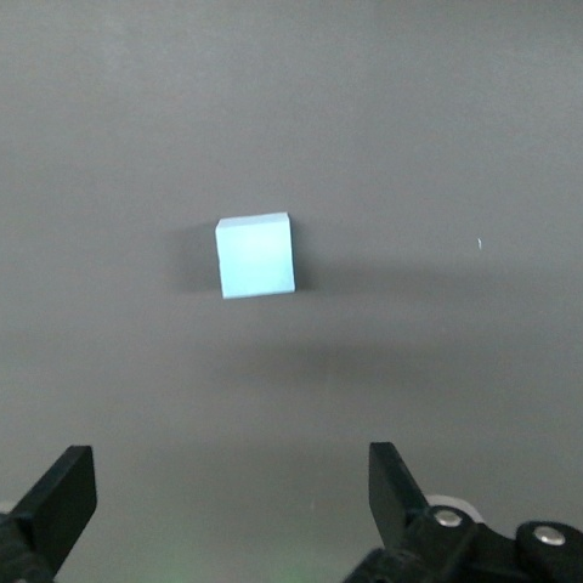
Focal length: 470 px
- How far does the TCP still need to travel forward to reach the level of the blue block?
[A] 368 millimeters
[B] 219 millimeters
- B
- From the wrist camera's point of view, how high or low is the blue block relative to the gripper's aim?
[A] down by 86 millimeters
[B] up by 86 millimeters
- B
